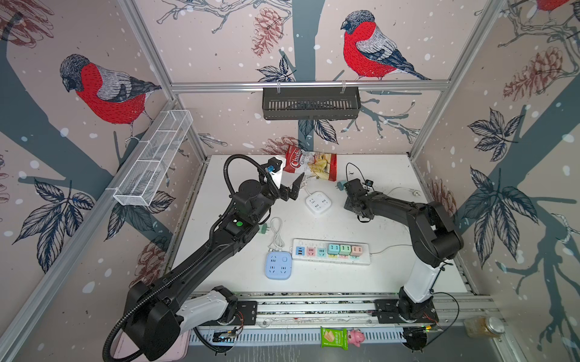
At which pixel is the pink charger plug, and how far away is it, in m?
(356, 250), 0.818 m
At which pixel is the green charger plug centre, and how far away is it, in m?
(345, 250), 0.820 m
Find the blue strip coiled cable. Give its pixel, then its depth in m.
(278, 242), 0.903 m
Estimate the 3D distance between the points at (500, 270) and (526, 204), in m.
0.252
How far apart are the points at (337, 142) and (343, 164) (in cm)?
13.2
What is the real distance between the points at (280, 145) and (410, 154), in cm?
73.8
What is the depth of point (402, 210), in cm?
57.2
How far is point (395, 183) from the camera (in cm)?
110.6
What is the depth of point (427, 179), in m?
1.140
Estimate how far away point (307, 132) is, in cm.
117.3
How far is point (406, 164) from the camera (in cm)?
119.4
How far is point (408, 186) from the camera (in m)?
1.087
